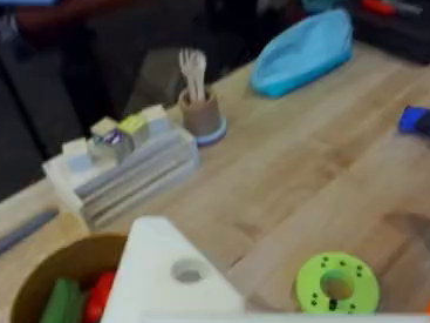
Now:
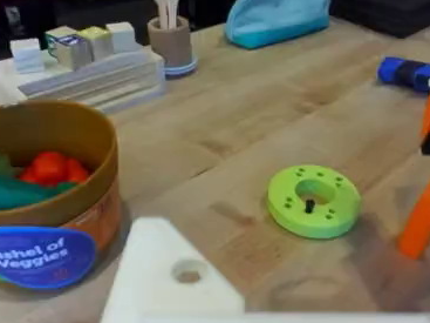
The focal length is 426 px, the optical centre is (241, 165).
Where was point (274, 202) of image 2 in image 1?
[302, 298]
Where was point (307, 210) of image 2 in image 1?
[331, 308]
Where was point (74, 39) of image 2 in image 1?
[116, 135]
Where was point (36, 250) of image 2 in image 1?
out of view
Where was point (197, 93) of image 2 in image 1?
[228, 161]
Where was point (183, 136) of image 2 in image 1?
[218, 218]
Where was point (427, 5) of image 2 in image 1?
out of view
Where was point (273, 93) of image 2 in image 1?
[298, 155]
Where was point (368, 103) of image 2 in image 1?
[390, 160]
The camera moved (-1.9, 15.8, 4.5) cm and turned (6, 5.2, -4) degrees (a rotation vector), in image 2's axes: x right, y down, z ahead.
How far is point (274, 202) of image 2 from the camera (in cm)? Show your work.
In image 1: (302, 298)
Lens distortion: small
Without the rotation = (302, 298) rotated by (-6, -5.2, 4) degrees = (253, 350)
Parallax in y = 350 - 202 = 148 px
Pixels from centre = 350 - 165 = 185 px
Depth = (focal length * move down - pixels from centre * move ahead) / parallax = (426 * 15.8 - 185 * 4.5) / 148 = (6730.8 - 832.5) / 148 = 5898.3 / 148 = 39.9 cm
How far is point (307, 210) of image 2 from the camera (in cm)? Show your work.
In image 1: (331, 308)
Lens distortion: small
Without the rotation = (331, 308) rotated by (-6, -5.2, 4) degrees = (282, 362)
Parallax in y = 362 - 210 = 152 px
Pixels from centre = 362 - 165 = 197 px
Depth = (focal length * move down - pixels from centre * move ahead) / parallax = (426 * 15.8 - 197 * 4.5) / 152 = (6730.8 - 886.5) / 152 = 5844.3 / 152 = 38.4 cm
